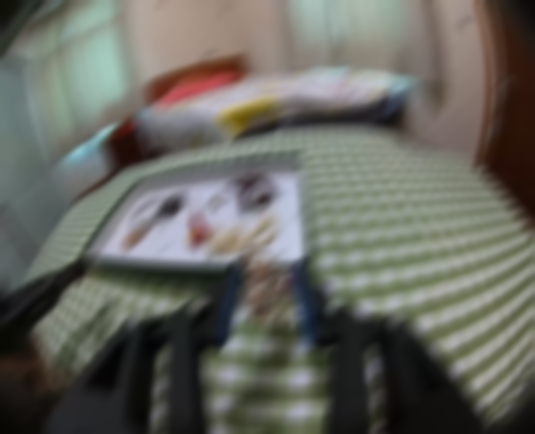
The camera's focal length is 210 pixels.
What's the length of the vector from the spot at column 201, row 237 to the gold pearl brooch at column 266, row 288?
0.155 m
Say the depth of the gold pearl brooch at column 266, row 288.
0.117 m from the camera.
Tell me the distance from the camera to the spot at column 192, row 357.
Maybe 0.050 m.
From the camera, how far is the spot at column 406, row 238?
0.200 m from the camera.
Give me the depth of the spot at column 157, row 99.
About 1.906 m from the camera.
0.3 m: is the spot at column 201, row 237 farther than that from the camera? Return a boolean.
false
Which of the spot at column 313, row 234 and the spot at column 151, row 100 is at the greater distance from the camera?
The spot at column 151, row 100 is deeper.
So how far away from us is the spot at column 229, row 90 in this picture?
Around 1.200 m.
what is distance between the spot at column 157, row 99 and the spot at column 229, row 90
Around 1.365 m, point to point.
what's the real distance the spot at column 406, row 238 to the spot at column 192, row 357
About 0.238 m apart.
